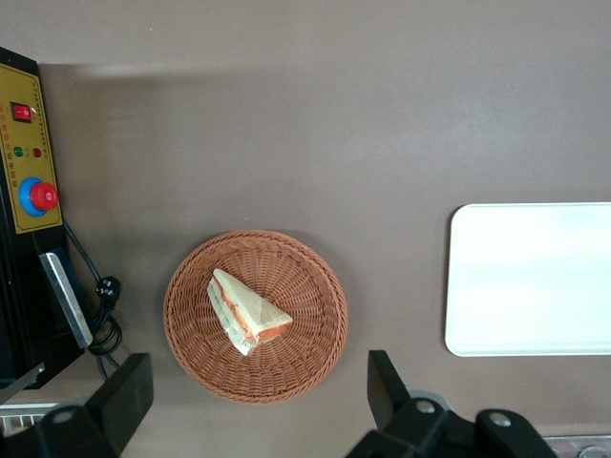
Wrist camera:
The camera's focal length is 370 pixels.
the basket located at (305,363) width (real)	0.293 metres
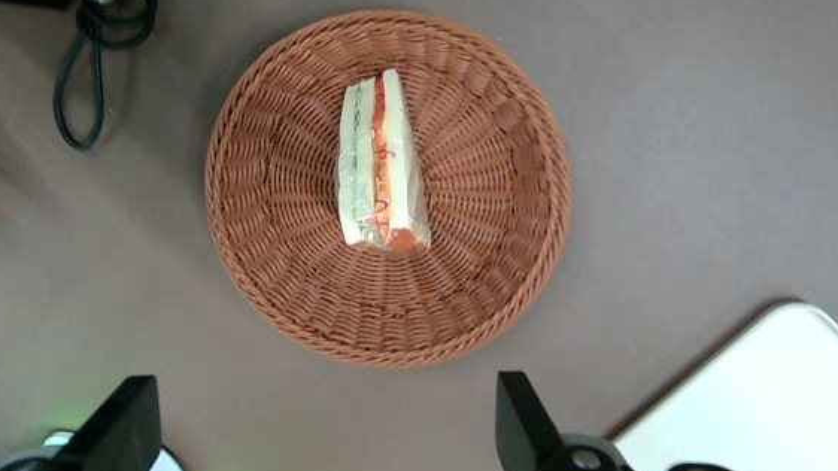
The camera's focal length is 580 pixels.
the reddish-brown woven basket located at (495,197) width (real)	0.293 metres
